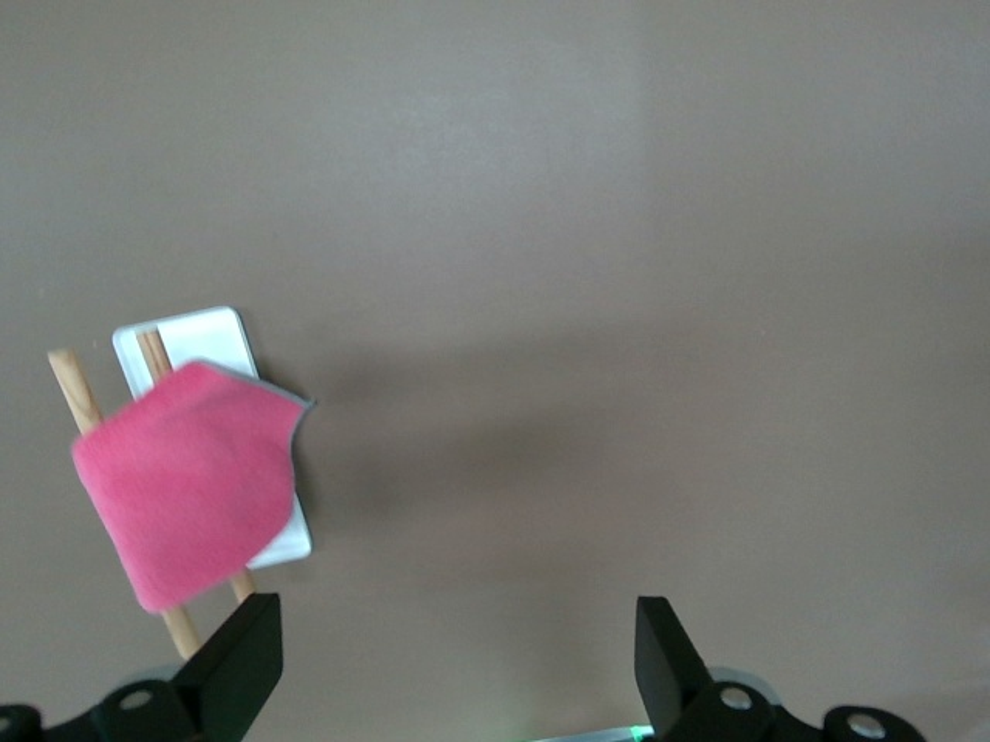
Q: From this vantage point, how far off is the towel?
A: Depth: 43.6 cm.
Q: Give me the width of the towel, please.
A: Something like 16.1 cm.
